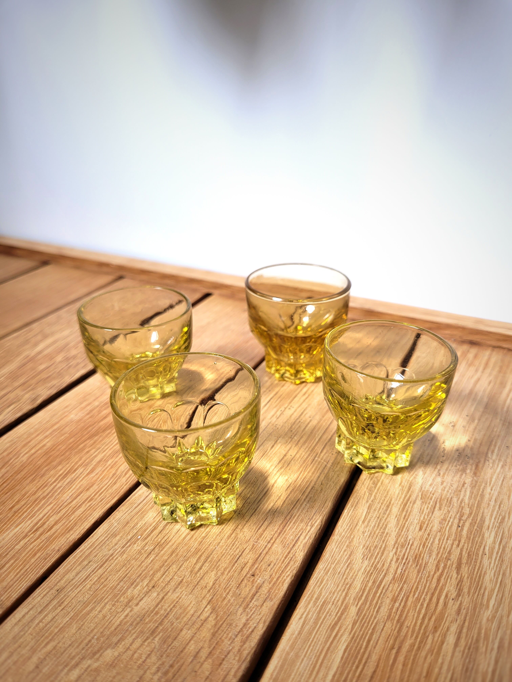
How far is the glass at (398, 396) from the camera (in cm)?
22.6
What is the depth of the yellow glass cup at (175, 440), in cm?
20.2
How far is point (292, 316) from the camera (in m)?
0.264
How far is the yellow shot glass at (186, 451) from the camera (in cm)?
20.2
